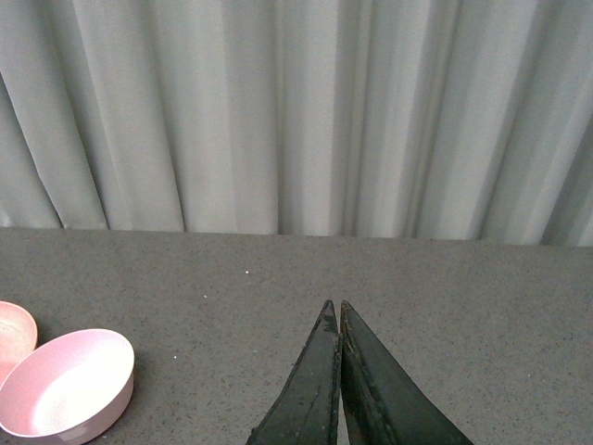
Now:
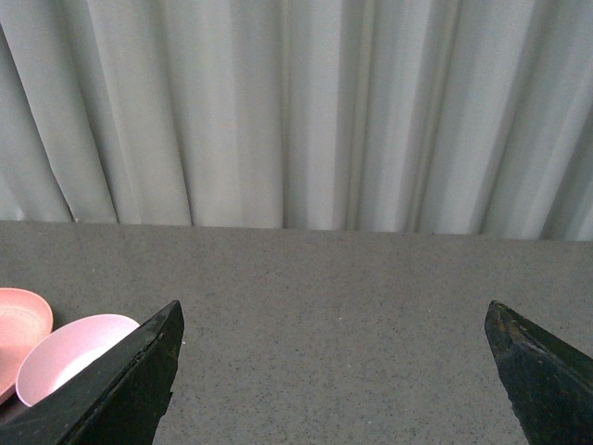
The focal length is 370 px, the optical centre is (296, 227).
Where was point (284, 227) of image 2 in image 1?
[280, 233]
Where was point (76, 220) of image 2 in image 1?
[65, 226]
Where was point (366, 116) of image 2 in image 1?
[363, 119]
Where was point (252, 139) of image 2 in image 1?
[246, 143]
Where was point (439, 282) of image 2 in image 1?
[439, 290]
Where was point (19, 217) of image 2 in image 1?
[6, 223]
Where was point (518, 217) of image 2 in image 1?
[518, 222]
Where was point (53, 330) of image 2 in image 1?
[38, 345]
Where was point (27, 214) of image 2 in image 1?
[13, 220]
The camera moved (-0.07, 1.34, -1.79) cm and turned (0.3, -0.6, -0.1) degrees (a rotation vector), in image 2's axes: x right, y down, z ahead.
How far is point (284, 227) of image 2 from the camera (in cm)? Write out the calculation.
Same point in image 1: (280, 233)
Lens distortion: small
With the camera's turn undone = (280, 233) rotated by (-0.3, 0.6, 0.1) degrees = (284, 235)
Parallax in y = 235 - 227 = 8 px, too small to triangulate
Estimated depth ≈ 73.4 cm
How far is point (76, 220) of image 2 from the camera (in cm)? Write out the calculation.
Same point in image 1: (65, 226)
Lens distortion: small
With the camera's turn undone = (65, 226) rotated by (-0.3, 0.6, 0.1) degrees = (70, 228)
Parallax in y = 228 - 220 = 8 px, too small to triangulate
Estimated depth ≈ 70.8 cm
